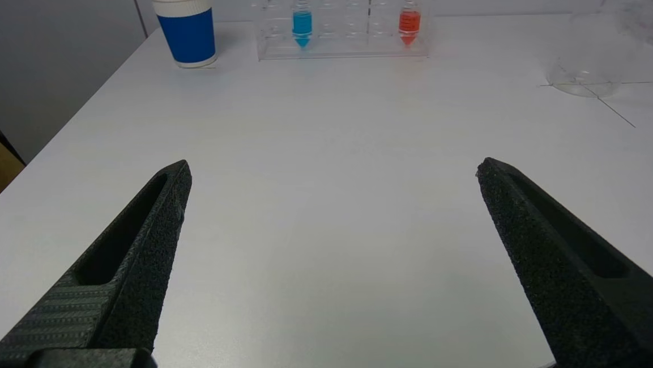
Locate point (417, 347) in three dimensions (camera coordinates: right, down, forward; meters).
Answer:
(0.053, 0.096, 0.217)

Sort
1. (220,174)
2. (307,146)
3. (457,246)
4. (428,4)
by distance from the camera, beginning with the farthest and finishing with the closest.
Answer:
(428,4), (307,146), (220,174), (457,246)

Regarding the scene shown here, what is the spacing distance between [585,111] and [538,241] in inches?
15.76

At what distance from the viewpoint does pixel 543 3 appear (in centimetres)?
64.5

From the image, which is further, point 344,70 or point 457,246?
point 344,70

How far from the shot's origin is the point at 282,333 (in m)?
0.224

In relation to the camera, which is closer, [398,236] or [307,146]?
[398,236]

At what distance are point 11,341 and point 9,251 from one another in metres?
0.283

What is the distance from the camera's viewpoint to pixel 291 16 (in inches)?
20.41

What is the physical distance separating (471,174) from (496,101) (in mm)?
143

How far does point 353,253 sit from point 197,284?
11.2 centimetres

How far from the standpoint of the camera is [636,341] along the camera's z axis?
0.064 m

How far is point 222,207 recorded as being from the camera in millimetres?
300

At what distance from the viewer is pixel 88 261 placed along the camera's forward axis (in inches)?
2.99

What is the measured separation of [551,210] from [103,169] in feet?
1.193

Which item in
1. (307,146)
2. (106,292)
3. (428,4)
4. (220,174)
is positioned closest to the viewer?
(106,292)

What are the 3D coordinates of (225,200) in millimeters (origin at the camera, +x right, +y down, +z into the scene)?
(-86, 14, 307)

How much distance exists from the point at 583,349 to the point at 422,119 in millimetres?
339

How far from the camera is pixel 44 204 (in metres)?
0.304

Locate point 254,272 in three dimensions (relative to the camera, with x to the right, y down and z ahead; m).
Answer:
(-0.051, 0.062, 0.255)

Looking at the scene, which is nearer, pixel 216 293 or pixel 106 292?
pixel 106 292

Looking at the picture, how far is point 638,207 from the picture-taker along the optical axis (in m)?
0.300

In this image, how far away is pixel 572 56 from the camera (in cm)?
42.9
